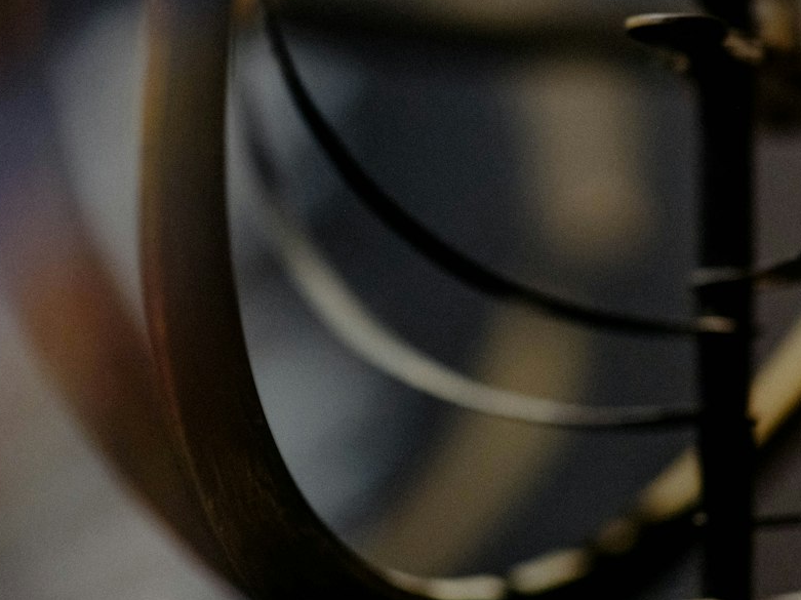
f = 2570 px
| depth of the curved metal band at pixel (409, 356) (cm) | 41.5 |
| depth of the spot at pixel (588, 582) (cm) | 42.3 |
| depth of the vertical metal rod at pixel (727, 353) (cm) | 35.8 |
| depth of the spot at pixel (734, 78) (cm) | 35.8 |
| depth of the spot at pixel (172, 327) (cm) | 30.3 |
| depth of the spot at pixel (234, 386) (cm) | 30.7 |
